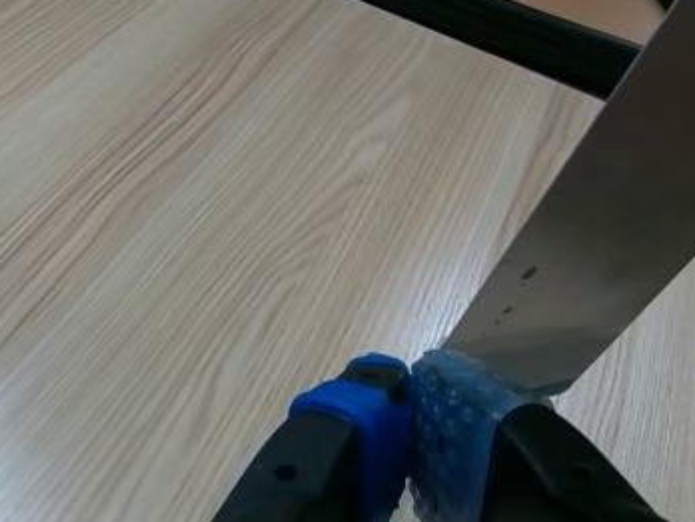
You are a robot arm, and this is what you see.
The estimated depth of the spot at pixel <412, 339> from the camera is 36 centimeters.
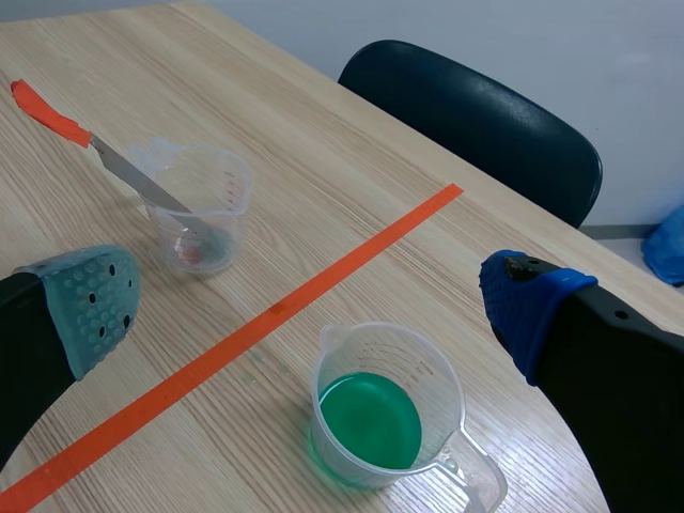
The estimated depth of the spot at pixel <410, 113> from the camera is 65 centimeters.
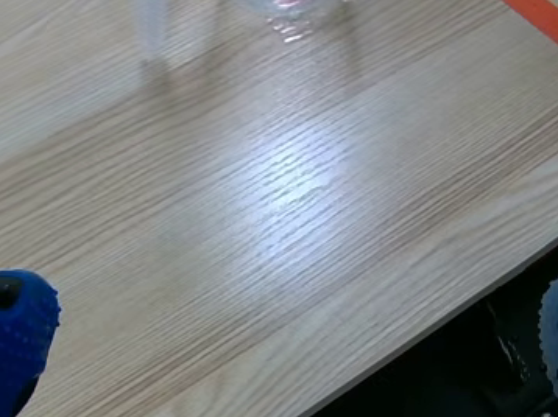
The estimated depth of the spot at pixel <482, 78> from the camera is 34 centimeters.
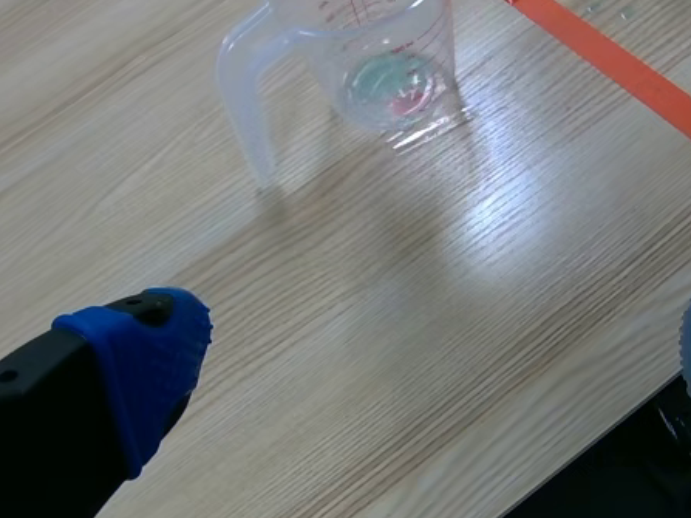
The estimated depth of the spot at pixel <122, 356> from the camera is 9 centimeters.
